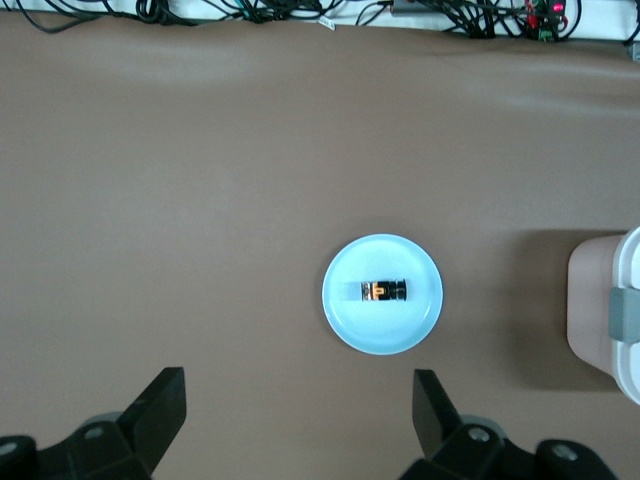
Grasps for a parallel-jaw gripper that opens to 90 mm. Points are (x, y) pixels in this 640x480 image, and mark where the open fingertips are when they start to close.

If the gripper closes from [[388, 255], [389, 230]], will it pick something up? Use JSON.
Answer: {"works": true}

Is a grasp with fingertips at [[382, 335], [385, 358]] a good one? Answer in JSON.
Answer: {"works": true}

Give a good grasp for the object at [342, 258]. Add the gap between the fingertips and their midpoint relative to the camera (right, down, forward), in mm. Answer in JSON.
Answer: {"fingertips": [[400, 266], [419, 240]], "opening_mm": 51, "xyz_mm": [138, 14, 615]}

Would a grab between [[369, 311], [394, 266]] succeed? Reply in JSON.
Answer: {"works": true}

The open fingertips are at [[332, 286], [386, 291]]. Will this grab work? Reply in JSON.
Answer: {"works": false, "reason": "finger_hits_object"}

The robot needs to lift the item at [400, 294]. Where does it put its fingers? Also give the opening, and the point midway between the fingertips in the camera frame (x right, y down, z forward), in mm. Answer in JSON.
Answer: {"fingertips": [[381, 274], [382, 303]], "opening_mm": 47, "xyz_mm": [92, 70, 609]}

